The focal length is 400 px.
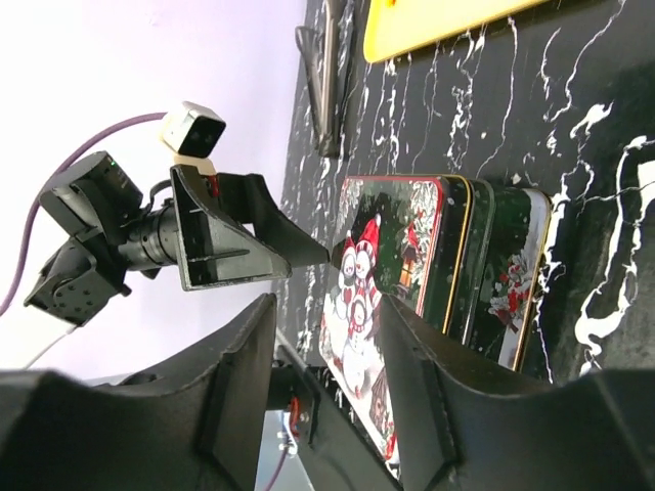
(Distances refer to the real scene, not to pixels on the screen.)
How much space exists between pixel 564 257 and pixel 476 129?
12.1 centimetres

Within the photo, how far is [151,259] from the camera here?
0.378 m

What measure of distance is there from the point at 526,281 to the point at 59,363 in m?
0.866

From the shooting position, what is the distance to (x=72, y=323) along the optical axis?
15.75 inches

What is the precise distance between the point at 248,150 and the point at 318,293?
40.3 centimetres

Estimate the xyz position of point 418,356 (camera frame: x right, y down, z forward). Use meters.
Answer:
(0.019, 0.023, 0.087)

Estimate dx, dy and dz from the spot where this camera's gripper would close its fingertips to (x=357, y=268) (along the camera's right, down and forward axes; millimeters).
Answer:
(21, -5, 154)

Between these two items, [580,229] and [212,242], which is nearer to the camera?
[580,229]

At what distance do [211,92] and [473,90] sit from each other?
2.057 feet

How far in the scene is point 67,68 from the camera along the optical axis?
2.305 ft

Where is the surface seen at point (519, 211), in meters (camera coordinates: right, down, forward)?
(0.102, -0.021, 0.217)

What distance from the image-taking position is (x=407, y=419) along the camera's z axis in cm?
10.1

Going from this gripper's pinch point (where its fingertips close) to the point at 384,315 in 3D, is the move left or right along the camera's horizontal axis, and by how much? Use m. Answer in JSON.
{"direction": "right", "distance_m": 0.020}

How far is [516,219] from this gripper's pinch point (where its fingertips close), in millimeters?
128

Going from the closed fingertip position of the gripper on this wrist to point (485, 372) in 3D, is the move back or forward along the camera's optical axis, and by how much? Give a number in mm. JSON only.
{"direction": "back", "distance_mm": 75}

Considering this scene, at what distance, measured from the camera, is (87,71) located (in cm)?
71.3

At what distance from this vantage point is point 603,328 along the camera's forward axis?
0.193m

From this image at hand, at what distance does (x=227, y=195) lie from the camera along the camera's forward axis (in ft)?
1.244

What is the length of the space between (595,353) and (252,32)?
827mm

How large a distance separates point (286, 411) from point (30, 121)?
666mm

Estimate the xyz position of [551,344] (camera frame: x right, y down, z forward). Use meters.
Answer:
(0.121, 0.052, 0.219)

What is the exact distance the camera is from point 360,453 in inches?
15.93

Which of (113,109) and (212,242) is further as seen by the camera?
(113,109)

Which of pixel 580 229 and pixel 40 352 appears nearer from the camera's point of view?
pixel 580 229

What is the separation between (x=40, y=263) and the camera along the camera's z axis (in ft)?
2.401

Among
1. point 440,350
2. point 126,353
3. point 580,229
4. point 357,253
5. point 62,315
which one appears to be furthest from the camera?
point 126,353

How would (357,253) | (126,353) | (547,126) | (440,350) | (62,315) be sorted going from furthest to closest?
1. (126,353)
2. (62,315)
3. (357,253)
4. (547,126)
5. (440,350)
